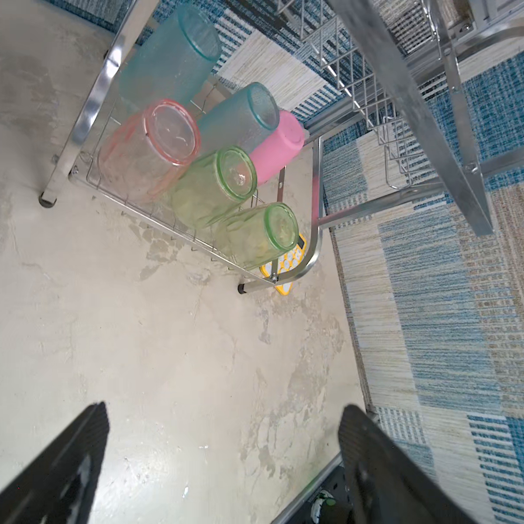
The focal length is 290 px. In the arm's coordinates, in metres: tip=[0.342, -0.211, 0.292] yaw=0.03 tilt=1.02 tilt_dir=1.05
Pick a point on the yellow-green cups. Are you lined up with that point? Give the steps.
Yellow-green cups: pixel (215, 186)
Spot straight below the gripper: (37, 387)
Error right in the picture ~ 0.114 m
Error up in the picture ~ 0.197 m
Picture right, in the arm's axes = (cos(yaw), sin(yaw)) = (cos(0.03), sin(0.03)) = (1.000, 0.030)
Picture up, in the arm's axes = (-sin(yaw), cos(yaw)) = (-0.030, 1.000)
Move = error right * picture right + error up * picture up = 0.114 * (1.000, 0.030) + 0.197 * (-0.030, 1.000) = (0.108, 0.200) m
Goal = tip + move = (0.342, -0.211) + (0.108, 0.200) = (0.450, -0.011) m
Length of the move = sqrt(0.108**2 + 0.200**2) = 0.227 m
Lined up (within 0.02 m)? 0.227 >= 0.02, so no
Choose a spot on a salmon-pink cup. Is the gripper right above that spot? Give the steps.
Salmon-pink cup: pixel (151, 149)
Spot straight below the gripper: (37, 387)
Error right in the picture ~ 0.032 m
Error up in the picture ~ 0.196 m
Picture right, in the arm's axes = (cos(yaw), sin(yaw)) = (cos(0.03), sin(0.03)) = (1.000, 0.030)
Picture up, in the arm's axes = (-sin(yaw), cos(yaw)) = (-0.030, 1.000)
Move = error right * picture right + error up * picture up = 0.032 * (1.000, 0.030) + 0.196 * (-0.030, 1.000) = (0.026, 0.197) m
Goal = tip + move = (0.342, -0.211) + (0.026, 0.197) = (0.368, -0.014) m
Length of the move = sqrt(0.026**2 + 0.197**2) = 0.199 m
Lined up (within 0.02 m)? 0.199 >= 0.02, so no
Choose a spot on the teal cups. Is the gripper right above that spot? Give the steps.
Teal cups: pixel (179, 49)
Spot straight below the gripper: (37, 387)
Error right in the picture ~ 0.041 m
Error up in the picture ~ 0.303 m
Picture right, in the arm's axes = (cos(yaw), sin(yaw)) = (cos(0.03), sin(0.03)) = (1.000, 0.030)
Picture up, in the arm's axes = (-sin(yaw), cos(yaw)) = (-0.030, 1.000)
Move = error right * picture right + error up * picture up = 0.041 * (1.000, 0.030) + 0.303 * (-0.030, 1.000) = (0.032, 0.304) m
Goal = tip + move = (0.342, -0.211) + (0.032, 0.304) = (0.374, 0.093) m
Length of the move = sqrt(0.032**2 + 0.304**2) = 0.306 m
Lined up (within 0.02 m)? 0.306 >= 0.02, so no
